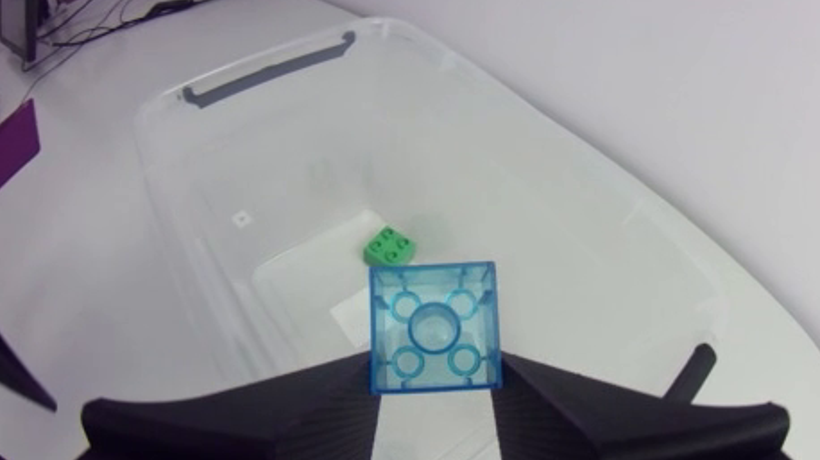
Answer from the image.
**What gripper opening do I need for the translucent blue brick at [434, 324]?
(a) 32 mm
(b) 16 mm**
(a) 32 mm

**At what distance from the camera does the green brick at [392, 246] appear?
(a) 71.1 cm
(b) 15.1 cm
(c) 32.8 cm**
(c) 32.8 cm

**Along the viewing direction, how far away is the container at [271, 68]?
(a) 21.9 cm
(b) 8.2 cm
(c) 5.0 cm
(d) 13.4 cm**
(a) 21.9 cm

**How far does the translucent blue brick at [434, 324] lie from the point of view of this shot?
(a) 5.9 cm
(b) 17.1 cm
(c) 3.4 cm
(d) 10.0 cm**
(d) 10.0 cm

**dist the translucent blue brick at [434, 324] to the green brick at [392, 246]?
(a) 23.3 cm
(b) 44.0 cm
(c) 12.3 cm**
(a) 23.3 cm

